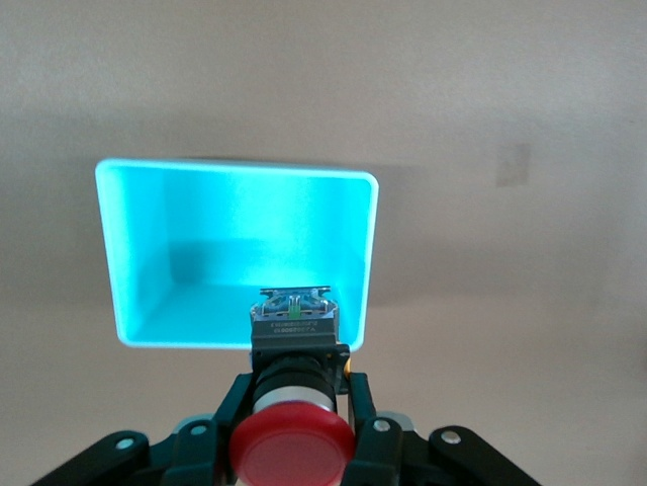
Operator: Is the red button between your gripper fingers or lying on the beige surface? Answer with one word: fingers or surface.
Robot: Fingers
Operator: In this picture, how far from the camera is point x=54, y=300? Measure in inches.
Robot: 11.7
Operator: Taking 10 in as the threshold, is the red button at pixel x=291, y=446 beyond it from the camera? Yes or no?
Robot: no
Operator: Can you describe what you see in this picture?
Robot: Black gripper fingers hold a red push button with a black and clear switch body, near an empty bright cyan bin on a plain beige surface.
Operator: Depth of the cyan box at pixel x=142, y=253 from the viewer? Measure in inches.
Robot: 9.8
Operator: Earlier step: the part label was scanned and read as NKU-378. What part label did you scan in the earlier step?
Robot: The scanned part label was NKU-378.
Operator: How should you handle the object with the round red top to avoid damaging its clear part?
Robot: Hold it gently by its sturdy body and avoid squeezing or knocking the clear plastic end.
